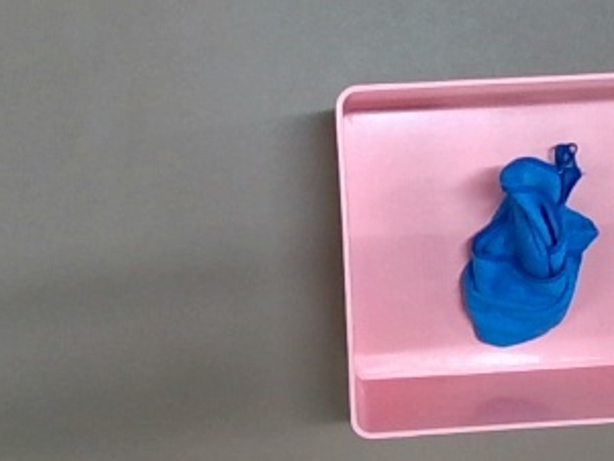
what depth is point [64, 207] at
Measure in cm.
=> About 62.1cm from the camera.
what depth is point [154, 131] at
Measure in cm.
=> About 61.5cm from the camera.
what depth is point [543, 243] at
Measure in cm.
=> About 57.5cm from the camera.
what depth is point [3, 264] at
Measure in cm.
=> About 62.5cm from the camera.
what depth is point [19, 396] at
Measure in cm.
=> About 64.0cm from the camera.
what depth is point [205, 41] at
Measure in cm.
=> About 60.7cm from the camera.
